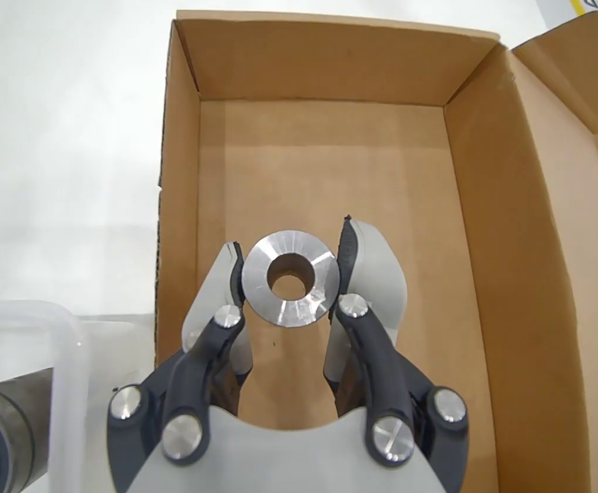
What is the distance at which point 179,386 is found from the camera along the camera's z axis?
6.8cm

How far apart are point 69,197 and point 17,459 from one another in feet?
0.515

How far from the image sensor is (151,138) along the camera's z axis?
206 mm

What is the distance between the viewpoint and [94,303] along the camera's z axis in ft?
0.593

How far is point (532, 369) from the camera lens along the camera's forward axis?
0.162 meters

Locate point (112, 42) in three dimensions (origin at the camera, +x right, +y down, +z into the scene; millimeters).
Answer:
(-153, -167, 218)

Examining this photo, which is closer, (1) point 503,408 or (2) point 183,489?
(2) point 183,489

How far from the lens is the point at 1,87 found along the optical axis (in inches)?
7.96

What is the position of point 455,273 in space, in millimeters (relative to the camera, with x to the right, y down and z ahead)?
(115, 20, 204)

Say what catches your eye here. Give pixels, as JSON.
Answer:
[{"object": "metal ring", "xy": [289, 278]}, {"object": "clear plastic tray", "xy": [65, 356]}]

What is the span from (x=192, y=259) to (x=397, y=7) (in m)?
0.294

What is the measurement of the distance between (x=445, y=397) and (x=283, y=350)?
0.127m

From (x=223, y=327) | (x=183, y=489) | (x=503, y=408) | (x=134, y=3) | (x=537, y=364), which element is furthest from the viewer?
(x=134, y=3)

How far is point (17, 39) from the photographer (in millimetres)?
211

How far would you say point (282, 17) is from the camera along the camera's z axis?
15.5cm

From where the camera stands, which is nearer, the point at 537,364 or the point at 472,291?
the point at 537,364

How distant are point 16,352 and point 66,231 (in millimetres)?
82

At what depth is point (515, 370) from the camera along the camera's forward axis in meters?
0.172
